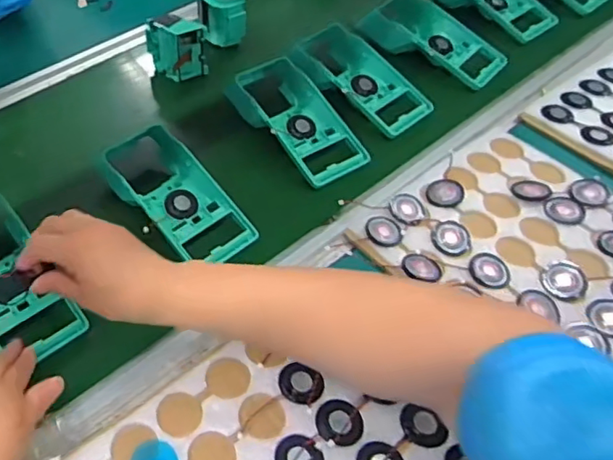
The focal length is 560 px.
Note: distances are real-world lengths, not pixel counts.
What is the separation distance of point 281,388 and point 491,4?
69.6cm

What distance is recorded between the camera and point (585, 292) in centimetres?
57.2

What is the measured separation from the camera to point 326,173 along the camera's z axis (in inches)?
25.62

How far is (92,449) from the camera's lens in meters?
0.40

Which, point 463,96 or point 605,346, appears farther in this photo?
point 463,96

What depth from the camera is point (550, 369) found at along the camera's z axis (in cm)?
33.1

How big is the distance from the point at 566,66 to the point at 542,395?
63.8cm

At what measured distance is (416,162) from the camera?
26.87 inches

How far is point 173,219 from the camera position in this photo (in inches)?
22.11

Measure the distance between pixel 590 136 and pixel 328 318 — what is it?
481mm

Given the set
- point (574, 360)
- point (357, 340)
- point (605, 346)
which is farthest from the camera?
point (605, 346)

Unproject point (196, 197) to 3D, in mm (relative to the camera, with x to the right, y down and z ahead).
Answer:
(-121, -35, 595)

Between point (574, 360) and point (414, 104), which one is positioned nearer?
point (574, 360)

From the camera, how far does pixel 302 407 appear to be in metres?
0.44

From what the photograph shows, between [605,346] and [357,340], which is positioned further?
[605,346]

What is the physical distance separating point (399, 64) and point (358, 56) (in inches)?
2.78

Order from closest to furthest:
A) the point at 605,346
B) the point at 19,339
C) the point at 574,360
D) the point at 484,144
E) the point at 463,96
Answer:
1. the point at 574,360
2. the point at 19,339
3. the point at 605,346
4. the point at 484,144
5. the point at 463,96

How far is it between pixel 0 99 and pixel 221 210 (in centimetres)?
35.8

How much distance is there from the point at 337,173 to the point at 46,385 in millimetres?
386

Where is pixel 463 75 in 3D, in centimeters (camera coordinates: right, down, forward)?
(19.3, -20.3, 78.6)

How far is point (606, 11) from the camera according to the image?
958 millimetres

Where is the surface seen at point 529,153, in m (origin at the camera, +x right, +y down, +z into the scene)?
(0.240, -0.088, 0.697)

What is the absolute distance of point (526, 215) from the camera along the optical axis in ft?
2.06
